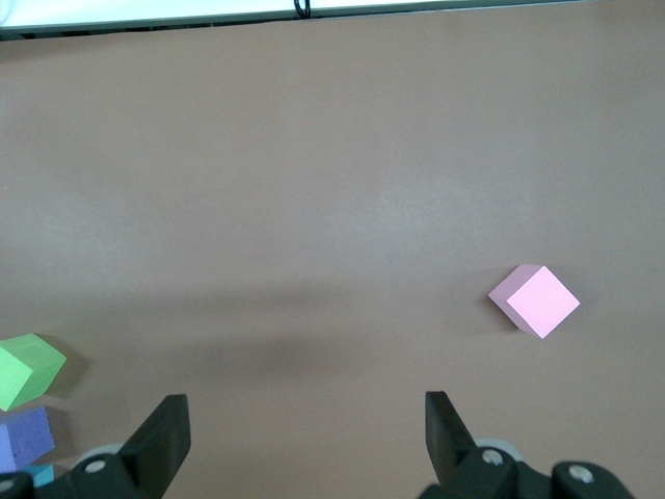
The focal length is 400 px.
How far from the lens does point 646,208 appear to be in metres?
0.505

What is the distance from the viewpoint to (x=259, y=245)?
530 mm

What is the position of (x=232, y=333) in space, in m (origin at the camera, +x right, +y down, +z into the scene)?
(-0.136, 0.108, 0.531)

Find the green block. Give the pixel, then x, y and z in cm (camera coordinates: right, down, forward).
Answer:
(27,371), at (-37.2, 14.6, 48.1)

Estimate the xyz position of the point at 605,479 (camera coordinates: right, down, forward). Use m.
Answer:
(0.063, 0.053, 0.093)

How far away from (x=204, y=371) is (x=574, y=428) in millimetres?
485

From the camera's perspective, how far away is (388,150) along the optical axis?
522 mm

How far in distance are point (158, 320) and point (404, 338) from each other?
327mm

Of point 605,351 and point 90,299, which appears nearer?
point 605,351

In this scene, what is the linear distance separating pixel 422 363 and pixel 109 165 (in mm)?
493

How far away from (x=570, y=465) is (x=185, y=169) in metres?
0.533

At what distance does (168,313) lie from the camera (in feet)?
1.756

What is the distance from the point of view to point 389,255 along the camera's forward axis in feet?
1.711

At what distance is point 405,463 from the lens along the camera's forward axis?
1.704 ft

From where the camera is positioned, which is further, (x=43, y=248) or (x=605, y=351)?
(x=43, y=248)

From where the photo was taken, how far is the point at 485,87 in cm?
51.6

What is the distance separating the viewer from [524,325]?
0.474 meters
